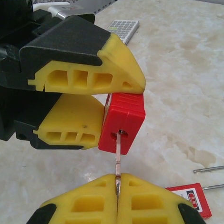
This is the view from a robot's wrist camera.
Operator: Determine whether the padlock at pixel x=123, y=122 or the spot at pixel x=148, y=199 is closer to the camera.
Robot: spot at pixel x=148, y=199
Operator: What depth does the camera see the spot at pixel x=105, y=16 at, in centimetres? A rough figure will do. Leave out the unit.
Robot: 61
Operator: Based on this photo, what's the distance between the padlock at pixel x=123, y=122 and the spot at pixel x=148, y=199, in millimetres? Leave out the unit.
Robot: 45
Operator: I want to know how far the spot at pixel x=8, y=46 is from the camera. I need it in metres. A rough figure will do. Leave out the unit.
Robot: 0.09
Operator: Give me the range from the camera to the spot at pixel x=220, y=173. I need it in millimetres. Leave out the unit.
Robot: 251
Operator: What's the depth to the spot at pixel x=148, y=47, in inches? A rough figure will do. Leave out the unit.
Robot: 18
